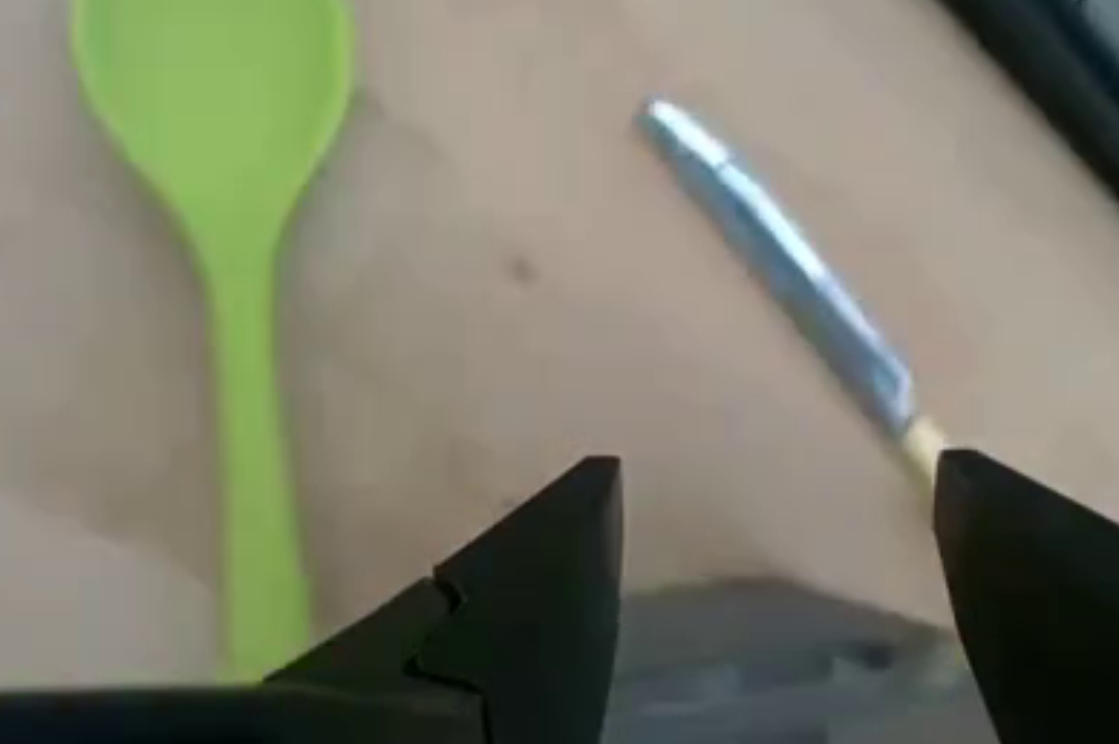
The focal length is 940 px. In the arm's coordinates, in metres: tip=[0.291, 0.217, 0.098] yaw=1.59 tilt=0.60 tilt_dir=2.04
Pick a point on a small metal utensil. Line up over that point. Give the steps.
Small metal utensil: at (783, 289)
Going straight down, the gripper lands at: (474, 366)
Gap right in the image ≈ 0.077 m
Gap up in the image ≈ 0.015 m
Image right, in the arm's axes = (cos(yaw), sin(yaw)) = (cos(1.59), sin(1.59)) = (-0.019, 1.000)
Image up, in the arm's axes = (-sin(yaw), cos(yaw)) = (-1.000, -0.019)
Move = gap right · image right + gap up · image up = 0.077 · (-0.019, 1.000) + 0.015 · (-1.000, -0.019) = (-0.016, 0.077) m
New position = tip + move = (0.291, 0.217) + (-0.016, 0.077) = (0.275, 0.294) m
Distance to move = √((-0.016)² + 0.077²) = 0.079 m
Already lined up (within 0.02 m)? 0.079 ≥ 0.02, so no
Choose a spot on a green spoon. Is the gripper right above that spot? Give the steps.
Green spoon: at (217, 136)
Going straight down, the gripper lands at: (474, 366)
Gap right in the image ≈ -0.048 m
Gap up in the image ≈ 0.046 m
Image right, in the arm's axes = (cos(yaw), sin(yaw)) = (cos(1.59), sin(1.59)) = (-0.019, 1.000)
Image up, in the arm's axes = (-sin(yaw), cos(yaw)) = (-1.000, -0.019)
Move = gap right · image right + gap up · image up = -0.048 · (-0.019, 1.000) + 0.046 · (-1.000, -0.019) = (-0.045, -0.049) m
New position = tip + move = (0.291, 0.217) + (-0.045, -0.049) = (0.246, 0.168) m
Distance to move = √((-0.045)² + (-0.049)²) = 0.067 m
Lined up (within 0.02 m)? 0.067 ≥ 0.02, so no
